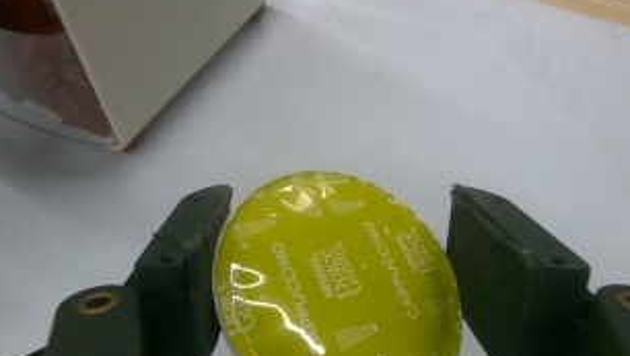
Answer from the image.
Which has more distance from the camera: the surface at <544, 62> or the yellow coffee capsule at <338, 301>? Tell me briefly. Farther: the surface at <544, 62>
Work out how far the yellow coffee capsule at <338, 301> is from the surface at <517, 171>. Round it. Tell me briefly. Roughly 7 inches in a straight line.
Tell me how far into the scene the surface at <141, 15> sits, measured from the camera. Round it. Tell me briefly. Depth: 7 inches.
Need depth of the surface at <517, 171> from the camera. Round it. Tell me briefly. About 9 inches.
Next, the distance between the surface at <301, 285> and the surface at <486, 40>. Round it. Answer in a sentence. I get 10 inches.
